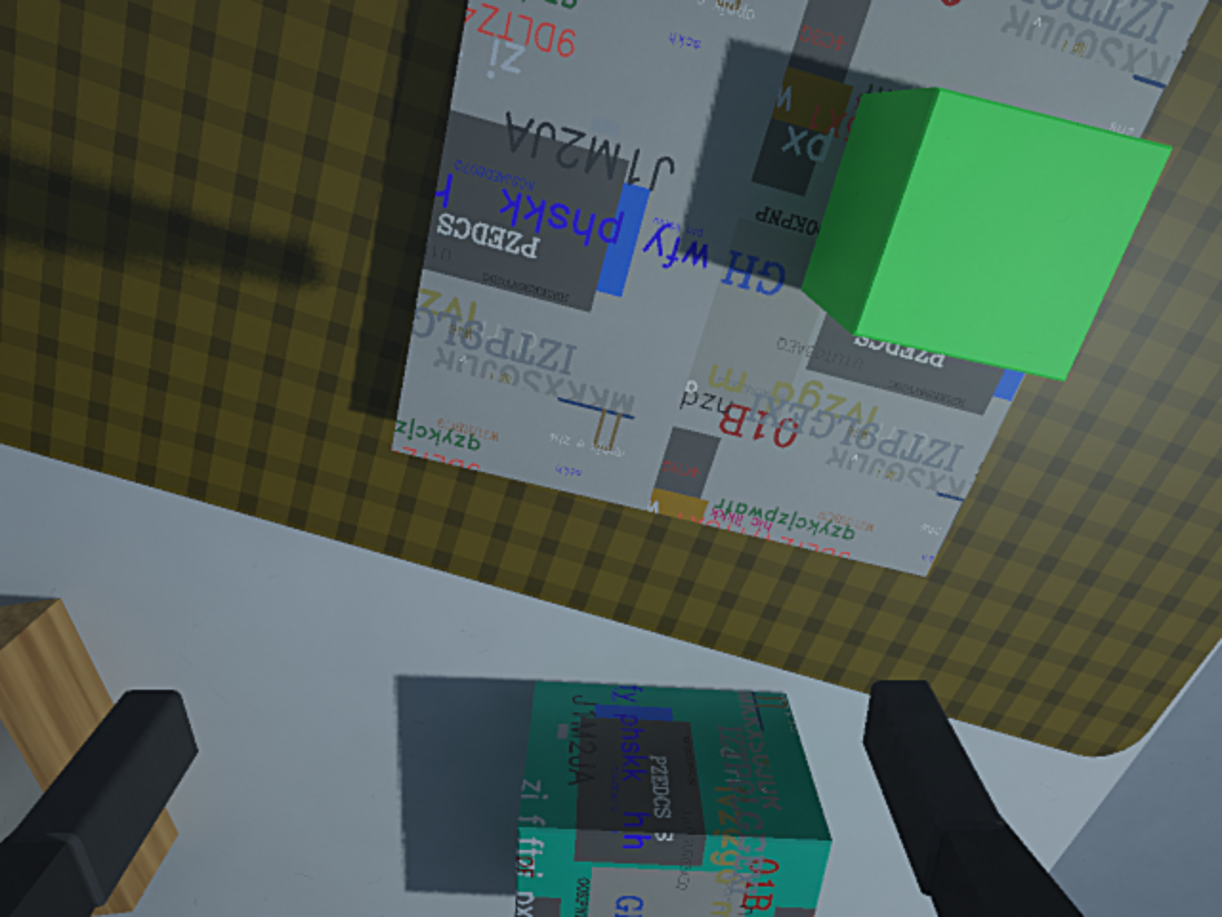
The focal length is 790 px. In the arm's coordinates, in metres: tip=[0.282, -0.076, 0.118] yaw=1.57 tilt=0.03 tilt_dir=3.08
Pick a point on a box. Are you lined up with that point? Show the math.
Box: pixel (667, 805)
Where the gripper would land: (570, 390)
Error right in the image ≈ 0.025 m
Error up in the image ≈ -0.114 m
Image right, in the arm's axes = (cos(yaw), sin(yaw)) = (cos(1.57), sin(1.57)) = (0.001, 1.000)
Image up, in the arm's axes = (-sin(yaw), cos(yaw)) = (-1.000, 0.001)
Move = error right × image right + error up × image up = 0.025 × (0.001, 1.000) + (-0.114) × (-1.000, 0.001) = (0.114, 0.025) m
Goal = tip + move = (0.282, -0.076) + (0.114, 0.025) = (0.396, -0.051) m
Length of the move = √(0.114² + 0.025²) = 0.117 m
Lined up (within 0.02 m)? 0.117 ≥ 0.02, so no
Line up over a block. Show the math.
Block: pixel (978, 228)
Where the gripper would land: (570, 390)
Error right in the image ≈ 0.077 m
Error up in the image ≈ 0.044 m
Image right, in the arm's axes = (cos(yaw), sin(yaw)) = (cos(1.57), sin(1.57)) = (0.001, 1.000)
Image up, in the arm's axes = (-sin(yaw), cos(yaw)) = (-1.000, 0.001)
Move = error right × image right + error up × image up = 0.077 × (0.001, 1.000) + 0.044 × (-1.000, 0.001) = (-0.044, 0.077) m
Goal = tip + move = (0.282, -0.076) + (-0.044, 0.077) = (0.238, 0.001) m
Length of the move = √((-0.044)² + 0.077²) = 0.089 m
Lined up already (within 0.02 m)? 0.089 ≥ 0.02, so no
